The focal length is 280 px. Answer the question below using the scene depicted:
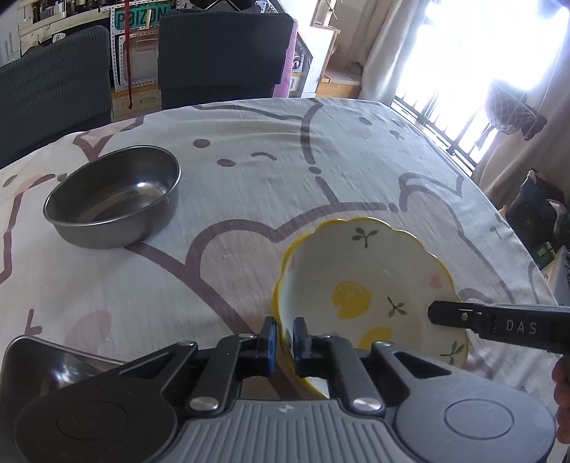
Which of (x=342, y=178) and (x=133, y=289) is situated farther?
(x=342, y=178)

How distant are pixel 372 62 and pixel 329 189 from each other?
8.621 feet

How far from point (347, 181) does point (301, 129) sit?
4.27 inches

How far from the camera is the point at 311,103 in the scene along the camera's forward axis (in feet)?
1.405

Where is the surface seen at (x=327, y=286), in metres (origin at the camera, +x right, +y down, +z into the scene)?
(0.030, 0.039, 0.194)

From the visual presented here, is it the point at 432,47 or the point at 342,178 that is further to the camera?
the point at 432,47

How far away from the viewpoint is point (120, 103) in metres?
1.449

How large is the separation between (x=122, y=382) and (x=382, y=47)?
286.9 centimetres

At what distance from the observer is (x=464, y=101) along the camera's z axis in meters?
1.886

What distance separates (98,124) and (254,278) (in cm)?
70.5

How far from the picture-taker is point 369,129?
42.0 cm

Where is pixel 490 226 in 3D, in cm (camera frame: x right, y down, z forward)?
(32.0, -1.7, 34.3)

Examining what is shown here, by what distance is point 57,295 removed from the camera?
0.159m

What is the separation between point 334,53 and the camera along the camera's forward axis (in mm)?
2433

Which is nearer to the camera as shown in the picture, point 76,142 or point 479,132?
point 76,142

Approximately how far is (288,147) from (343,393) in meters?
0.307

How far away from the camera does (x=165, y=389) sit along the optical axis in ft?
0.197

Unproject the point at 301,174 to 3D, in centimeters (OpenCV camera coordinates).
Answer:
(1.8, -6.4, 30.3)

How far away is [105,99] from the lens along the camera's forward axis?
21.79 inches

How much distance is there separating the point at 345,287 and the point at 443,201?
24.5 centimetres

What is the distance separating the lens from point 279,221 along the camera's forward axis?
0.252 m

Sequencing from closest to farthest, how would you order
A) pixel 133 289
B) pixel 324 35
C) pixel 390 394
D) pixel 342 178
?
pixel 390 394 → pixel 133 289 → pixel 342 178 → pixel 324 35

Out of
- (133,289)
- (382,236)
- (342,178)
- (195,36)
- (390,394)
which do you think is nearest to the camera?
(390,394)
